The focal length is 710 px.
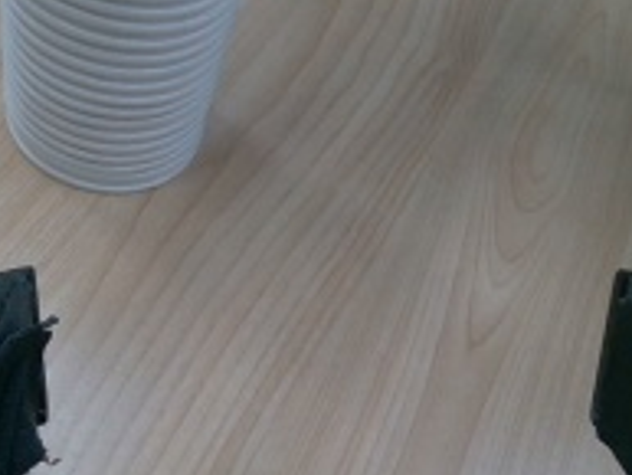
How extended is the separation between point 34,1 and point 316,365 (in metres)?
0.137

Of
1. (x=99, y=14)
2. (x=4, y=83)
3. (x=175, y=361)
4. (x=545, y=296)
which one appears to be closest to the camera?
(x=99, y=14)

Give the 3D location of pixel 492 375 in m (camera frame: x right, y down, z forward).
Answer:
(0.061, 0.048, 0.252)

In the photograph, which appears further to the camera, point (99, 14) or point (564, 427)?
point (564, 427)

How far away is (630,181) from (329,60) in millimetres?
147

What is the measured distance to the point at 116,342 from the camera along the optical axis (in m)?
0.214

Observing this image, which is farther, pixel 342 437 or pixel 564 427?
pixel 564 427

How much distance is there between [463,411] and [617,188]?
0.488 ft

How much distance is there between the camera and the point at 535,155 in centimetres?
32.9

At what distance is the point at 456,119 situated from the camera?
0.326 m

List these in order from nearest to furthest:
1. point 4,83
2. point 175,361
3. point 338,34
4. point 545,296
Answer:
point 175,361, point 4,83, point 545,296, point 338,34

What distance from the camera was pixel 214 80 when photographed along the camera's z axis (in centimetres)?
23.3

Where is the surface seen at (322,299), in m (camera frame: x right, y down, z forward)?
(0.002, 0.022, 0.248)

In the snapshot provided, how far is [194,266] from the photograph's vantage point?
23.9cm

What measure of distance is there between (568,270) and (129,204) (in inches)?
6.84

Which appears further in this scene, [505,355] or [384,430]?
[505,355]

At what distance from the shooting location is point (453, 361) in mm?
250

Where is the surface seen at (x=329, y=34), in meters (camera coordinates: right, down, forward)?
(0.005, -0.092, 0.333)

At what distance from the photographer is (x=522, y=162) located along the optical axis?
323 millimetres

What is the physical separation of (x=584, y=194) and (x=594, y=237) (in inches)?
0.91

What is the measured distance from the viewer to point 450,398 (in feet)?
0.790

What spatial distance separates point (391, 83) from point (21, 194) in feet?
0.560

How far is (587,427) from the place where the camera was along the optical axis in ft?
0.825
